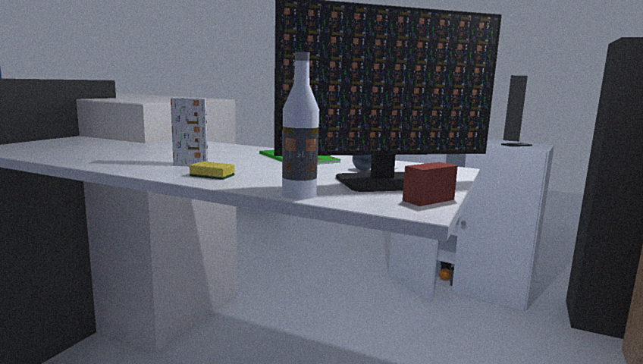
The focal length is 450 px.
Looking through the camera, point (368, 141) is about 109.2 centimetres away.
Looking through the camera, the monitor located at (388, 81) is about 107.1 centimetres away.
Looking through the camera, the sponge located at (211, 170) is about 110.8 centimetres away.
